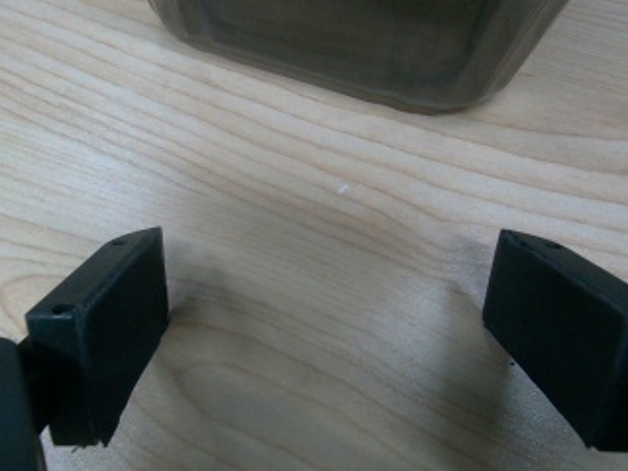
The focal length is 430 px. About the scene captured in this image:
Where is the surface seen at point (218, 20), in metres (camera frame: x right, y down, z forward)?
(-0.031, -0.069, 0.134)

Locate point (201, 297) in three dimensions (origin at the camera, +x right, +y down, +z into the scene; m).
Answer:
(-0.028, 0.015, 0.104)

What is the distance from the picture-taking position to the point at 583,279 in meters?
0.070

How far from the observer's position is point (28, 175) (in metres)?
0.118

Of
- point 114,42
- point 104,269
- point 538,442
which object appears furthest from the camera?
point 114,42

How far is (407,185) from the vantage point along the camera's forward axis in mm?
123

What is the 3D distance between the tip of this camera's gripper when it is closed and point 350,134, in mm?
42

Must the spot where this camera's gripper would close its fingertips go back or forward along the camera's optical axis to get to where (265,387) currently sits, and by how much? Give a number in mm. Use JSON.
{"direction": "back", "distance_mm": 18}

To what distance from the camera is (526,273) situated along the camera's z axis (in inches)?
3.19

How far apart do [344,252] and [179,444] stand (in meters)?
0.059

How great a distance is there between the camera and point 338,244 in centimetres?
11.3

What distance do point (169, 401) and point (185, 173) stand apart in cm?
6.2

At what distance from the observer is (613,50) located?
154 millimetres

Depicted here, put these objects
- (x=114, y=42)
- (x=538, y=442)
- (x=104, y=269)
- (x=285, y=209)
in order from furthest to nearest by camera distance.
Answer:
(x=114, y=42) > (x=285, y=209) > (x=538, y=442) > (x=104, y=269)

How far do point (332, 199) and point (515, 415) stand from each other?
2.62 inches

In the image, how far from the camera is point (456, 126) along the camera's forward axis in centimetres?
13.4

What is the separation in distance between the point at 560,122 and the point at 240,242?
4.14 inches

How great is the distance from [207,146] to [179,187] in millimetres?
16

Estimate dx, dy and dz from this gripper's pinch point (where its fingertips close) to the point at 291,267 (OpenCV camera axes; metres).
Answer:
(-0.007, 0.002, -0.004)

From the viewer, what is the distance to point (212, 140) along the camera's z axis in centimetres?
12.7

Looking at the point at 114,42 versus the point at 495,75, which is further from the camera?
the point at 114,42

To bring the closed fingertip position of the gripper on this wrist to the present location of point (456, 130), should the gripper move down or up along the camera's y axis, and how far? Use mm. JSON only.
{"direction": "up", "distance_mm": 39}

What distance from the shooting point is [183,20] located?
137 millimetres

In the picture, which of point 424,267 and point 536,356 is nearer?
point 536,356

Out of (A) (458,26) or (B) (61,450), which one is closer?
(B) (61,450)

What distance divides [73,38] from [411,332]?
15.0cm

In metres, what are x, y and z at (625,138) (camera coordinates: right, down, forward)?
(0.094, -0.029, 0.135)
